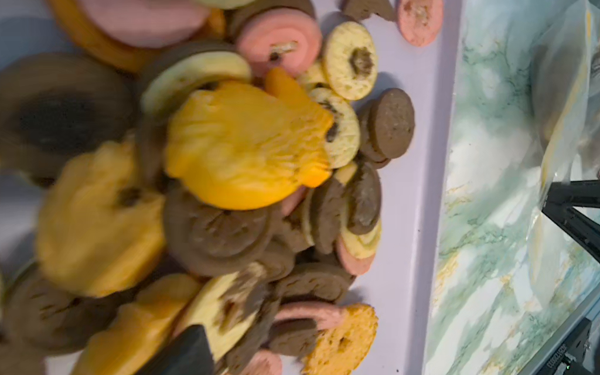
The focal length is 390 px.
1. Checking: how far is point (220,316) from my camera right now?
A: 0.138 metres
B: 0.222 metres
A
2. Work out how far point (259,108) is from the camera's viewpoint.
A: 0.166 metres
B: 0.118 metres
B
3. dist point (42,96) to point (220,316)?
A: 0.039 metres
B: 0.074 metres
B
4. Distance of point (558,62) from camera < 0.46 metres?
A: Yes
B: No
A
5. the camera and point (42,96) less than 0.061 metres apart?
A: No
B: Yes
A
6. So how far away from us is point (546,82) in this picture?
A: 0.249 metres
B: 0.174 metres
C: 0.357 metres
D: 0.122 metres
A
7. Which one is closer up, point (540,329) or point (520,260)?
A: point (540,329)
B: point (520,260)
B
